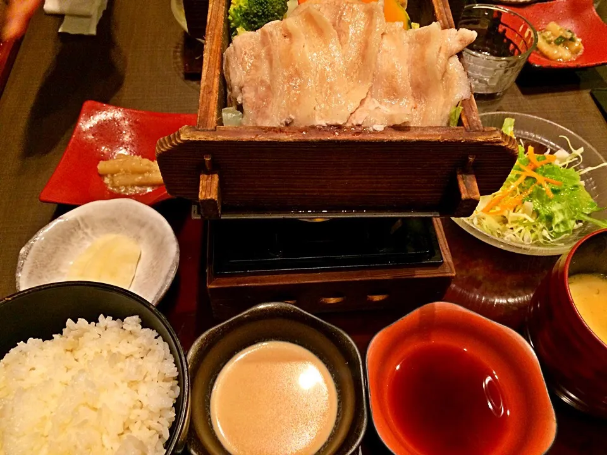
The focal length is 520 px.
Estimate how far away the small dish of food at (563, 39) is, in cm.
48.7
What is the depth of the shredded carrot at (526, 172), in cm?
38.5
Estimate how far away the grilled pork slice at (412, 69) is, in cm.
27.1
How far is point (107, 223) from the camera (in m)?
0.348
